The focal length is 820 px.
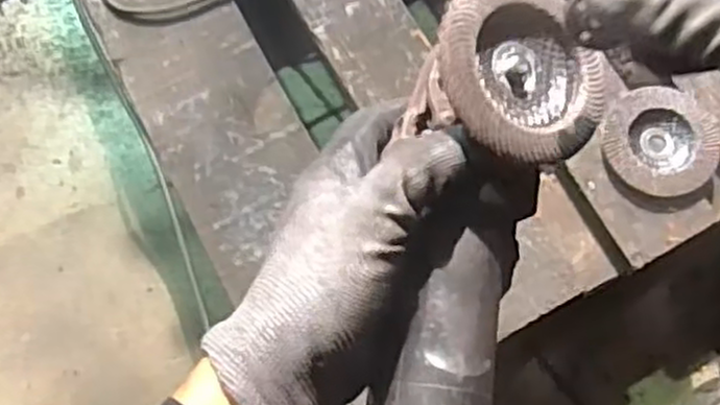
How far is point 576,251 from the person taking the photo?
2.222 ft

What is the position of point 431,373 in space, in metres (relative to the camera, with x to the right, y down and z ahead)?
(0.030, 0.072, 0.349)

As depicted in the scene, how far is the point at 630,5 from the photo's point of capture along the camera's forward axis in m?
0.299

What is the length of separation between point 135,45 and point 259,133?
0.465 ft

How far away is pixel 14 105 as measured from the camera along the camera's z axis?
2.884 feet

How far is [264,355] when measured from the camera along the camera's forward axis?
1.040 ft

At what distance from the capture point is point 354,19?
0.731 meters

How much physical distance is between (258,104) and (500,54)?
1.272ft

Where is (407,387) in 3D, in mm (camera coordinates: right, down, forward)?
(20, 78, 350)

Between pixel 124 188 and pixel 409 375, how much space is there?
57.2cm

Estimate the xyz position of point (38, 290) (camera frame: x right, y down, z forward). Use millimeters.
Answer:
(-312, 85, 820)

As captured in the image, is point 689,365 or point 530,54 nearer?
point 530,54

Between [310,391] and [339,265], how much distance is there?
50mm

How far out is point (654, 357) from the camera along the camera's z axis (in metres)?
0.771

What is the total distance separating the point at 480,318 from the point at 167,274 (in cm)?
51.3

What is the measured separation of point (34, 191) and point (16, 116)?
0.087 meters

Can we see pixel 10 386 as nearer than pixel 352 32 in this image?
No

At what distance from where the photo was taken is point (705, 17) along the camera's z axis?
0.934 ft

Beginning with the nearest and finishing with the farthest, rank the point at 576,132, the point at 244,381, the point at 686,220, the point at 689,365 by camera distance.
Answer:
the point at 244,381
the point at 576,132
the point at 686,220
the point at 689,365

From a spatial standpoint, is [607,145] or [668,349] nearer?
[607,145]

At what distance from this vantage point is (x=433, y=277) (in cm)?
35.9

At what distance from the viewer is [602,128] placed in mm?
683

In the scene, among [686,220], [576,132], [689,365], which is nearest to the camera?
[576,132]
